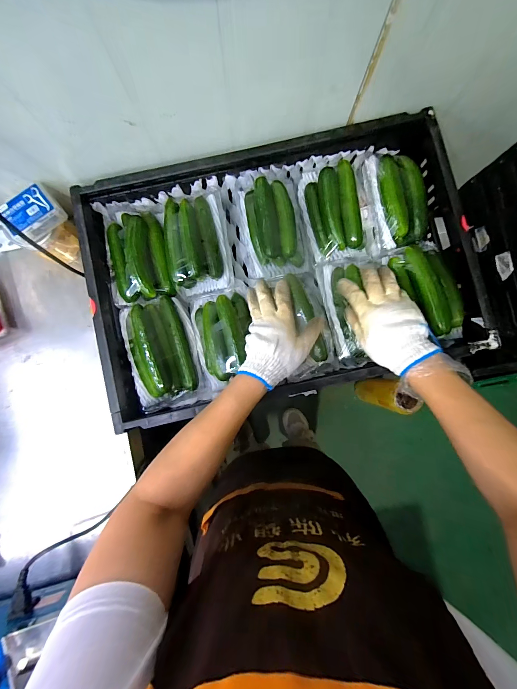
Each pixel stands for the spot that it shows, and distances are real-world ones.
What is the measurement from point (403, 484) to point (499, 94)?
1235 millimetres

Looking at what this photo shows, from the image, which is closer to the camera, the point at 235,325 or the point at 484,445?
the point at 484,445

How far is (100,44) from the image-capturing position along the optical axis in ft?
0.966

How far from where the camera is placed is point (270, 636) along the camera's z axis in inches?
7.87

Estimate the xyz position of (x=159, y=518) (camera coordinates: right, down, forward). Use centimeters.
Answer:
(-10.2, 17.9, 29.3)

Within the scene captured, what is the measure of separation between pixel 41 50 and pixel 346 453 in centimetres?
139.5

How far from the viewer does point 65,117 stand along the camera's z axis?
36.6cm

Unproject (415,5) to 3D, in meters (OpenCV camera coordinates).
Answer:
(0.174, -0.376, 0.316)

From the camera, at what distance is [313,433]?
128.9 cm

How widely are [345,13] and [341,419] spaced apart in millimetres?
1243

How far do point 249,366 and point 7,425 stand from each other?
1.678 feet

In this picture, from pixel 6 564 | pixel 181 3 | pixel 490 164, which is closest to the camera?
pixel 181 3

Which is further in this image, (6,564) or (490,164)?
(490,164)

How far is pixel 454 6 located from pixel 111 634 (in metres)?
0.691

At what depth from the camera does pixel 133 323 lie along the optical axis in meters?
0.448

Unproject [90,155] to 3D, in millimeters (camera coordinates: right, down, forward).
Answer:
(-252, -284, 428)

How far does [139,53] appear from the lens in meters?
0.313

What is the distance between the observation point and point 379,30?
330mm

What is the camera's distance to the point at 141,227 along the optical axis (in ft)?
1.500

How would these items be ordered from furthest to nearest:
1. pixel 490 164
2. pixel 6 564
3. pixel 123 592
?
pixel 490 164
pixel 6 564
pixel 123 592

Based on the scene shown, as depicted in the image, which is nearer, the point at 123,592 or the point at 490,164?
the point at 123,592

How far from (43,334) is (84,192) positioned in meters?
0.272

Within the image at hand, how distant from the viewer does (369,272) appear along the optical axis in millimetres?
432
